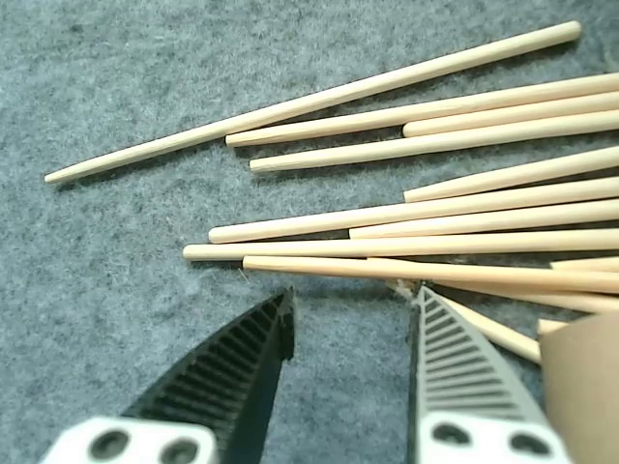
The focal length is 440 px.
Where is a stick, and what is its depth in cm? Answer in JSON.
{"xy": [564, 33], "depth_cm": 13.2}
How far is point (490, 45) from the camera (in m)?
0.14
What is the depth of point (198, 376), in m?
0.09
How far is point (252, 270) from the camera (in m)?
0.14
